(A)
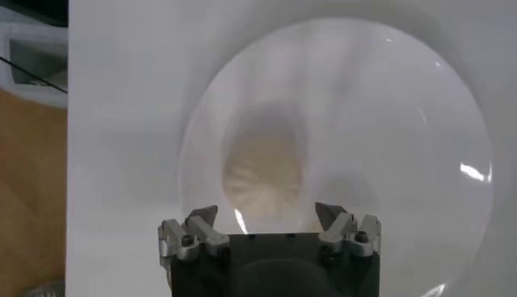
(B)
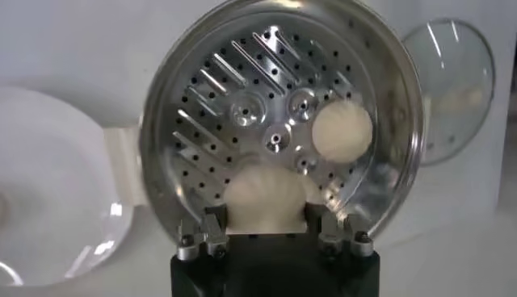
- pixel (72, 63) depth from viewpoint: 391 millimeters
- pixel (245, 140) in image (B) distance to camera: 327 millimeters
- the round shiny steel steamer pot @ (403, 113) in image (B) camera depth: 307 millimeters
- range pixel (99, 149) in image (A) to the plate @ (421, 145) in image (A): 347 millimeters
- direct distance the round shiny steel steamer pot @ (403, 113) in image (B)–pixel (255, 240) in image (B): 243 millimeters
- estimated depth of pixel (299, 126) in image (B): 336 millimeters
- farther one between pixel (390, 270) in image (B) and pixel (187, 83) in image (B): Pixel (390, 270) in image (B)
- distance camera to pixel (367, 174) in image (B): 362 millimeters
